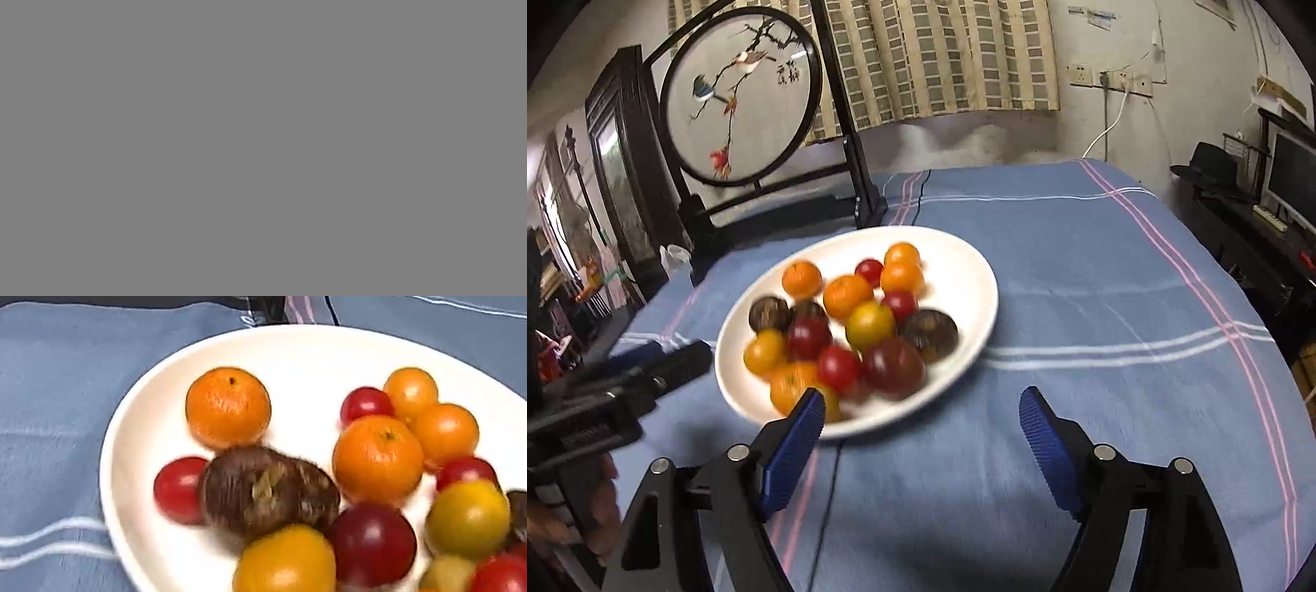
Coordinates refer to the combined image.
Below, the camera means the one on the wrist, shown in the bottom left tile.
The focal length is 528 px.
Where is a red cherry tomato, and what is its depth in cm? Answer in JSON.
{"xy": [181, 489], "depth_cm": 22.3}
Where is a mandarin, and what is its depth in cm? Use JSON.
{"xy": [228, 406], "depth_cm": 25.6}
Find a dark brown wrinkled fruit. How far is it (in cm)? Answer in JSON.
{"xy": [267, 491], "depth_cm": 20.2}
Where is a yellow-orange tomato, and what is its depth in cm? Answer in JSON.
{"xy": [284, 579], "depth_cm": 18.2}
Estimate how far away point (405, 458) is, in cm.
24.2
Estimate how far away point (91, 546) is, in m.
0.214
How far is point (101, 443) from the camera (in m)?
0.269
